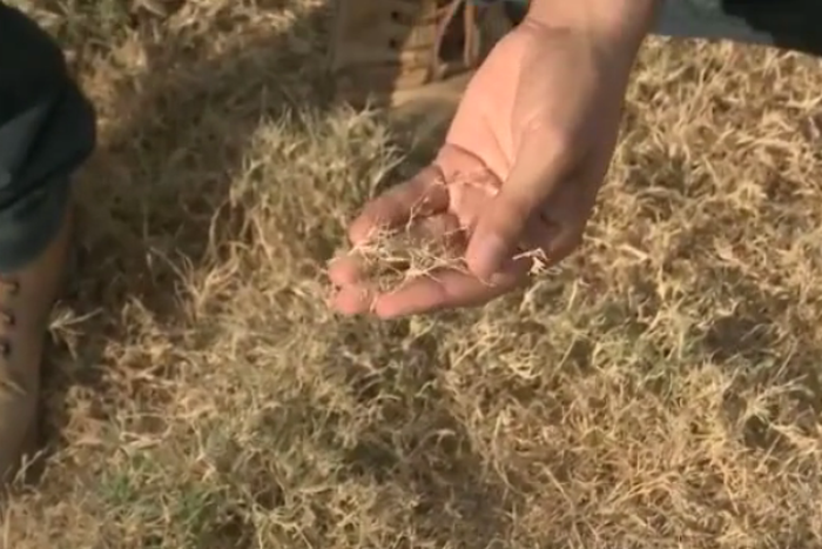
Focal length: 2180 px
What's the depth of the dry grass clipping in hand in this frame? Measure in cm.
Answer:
approx. 95.7 cm
